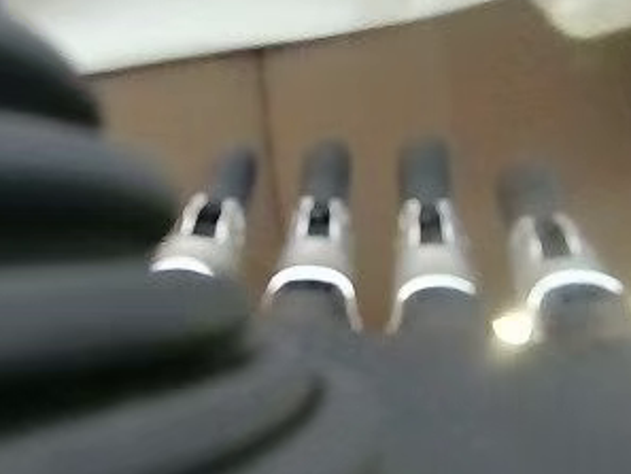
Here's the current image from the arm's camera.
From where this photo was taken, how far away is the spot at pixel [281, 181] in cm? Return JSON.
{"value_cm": 32.1}
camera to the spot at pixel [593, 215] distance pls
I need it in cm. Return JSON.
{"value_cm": 30.3}
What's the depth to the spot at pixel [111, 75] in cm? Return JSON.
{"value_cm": 30.6}
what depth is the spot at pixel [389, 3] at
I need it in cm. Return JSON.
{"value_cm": 28.2}
